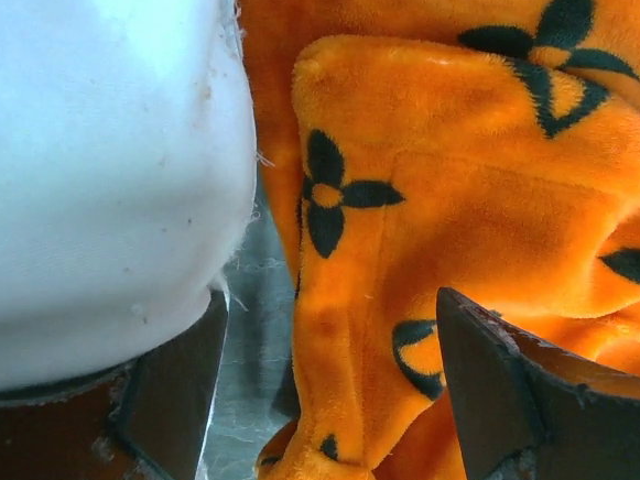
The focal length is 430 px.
1. Could you figure out which of the spot at (238, 186) and the spot at (469, 156) is farther away?
spot at (469, 156)
2. What is the distance between the camera and the spot at (488, 443), in centimetres? Just the number.
9.5
3. depth of the spot at (279, 206)
I need it in centimetres. Just the number.
18.1
4. What distance is the spot at (453, 172) from the camera at, in centimetres? Just the number.
14.6
5. Estimate how far the spot at (453, 172) lies from the spot at (238, 186) in the physical scene. I need it in centimetres. Just the number.
7.7
6. Which is further off, the spot at (459, 218) or the spot at (402, 98)?
spot at (459, 218)
